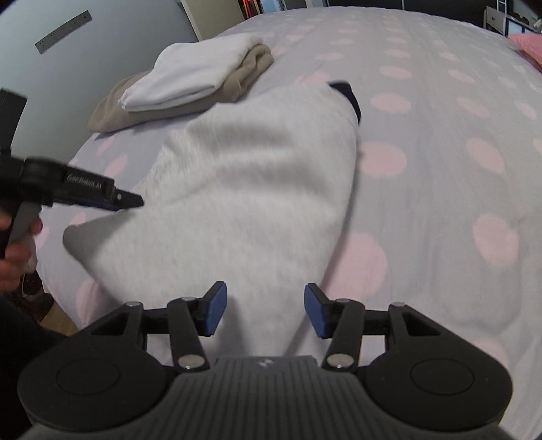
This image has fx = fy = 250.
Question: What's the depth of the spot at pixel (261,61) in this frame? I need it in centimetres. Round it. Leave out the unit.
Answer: 48

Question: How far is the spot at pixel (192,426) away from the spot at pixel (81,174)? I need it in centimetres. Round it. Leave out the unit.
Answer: 22

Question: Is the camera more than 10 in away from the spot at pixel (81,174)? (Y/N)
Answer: N

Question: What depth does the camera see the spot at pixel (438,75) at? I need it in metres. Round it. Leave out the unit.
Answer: 0.37

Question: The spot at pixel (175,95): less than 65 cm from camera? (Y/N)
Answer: Y

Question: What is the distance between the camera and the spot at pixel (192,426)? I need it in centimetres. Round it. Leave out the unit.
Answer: 3

